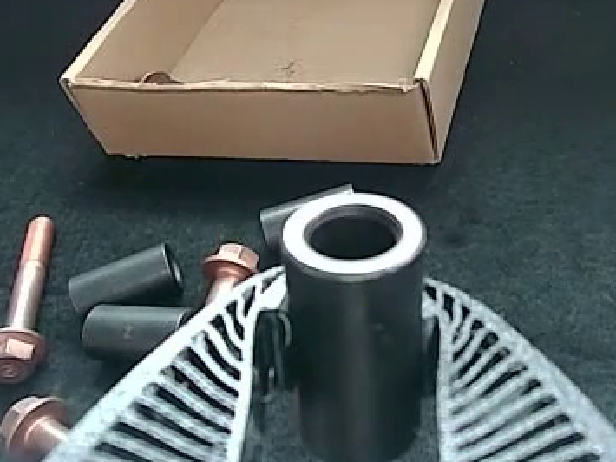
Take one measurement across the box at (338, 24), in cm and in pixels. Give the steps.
Real span ≈ 15.9 cm
Edges: (104, 24), (478, 24)
Apparent span = 478 - 104 = 374 px
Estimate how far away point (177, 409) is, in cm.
9.4
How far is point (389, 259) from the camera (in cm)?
10.4
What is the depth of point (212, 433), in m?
0.090
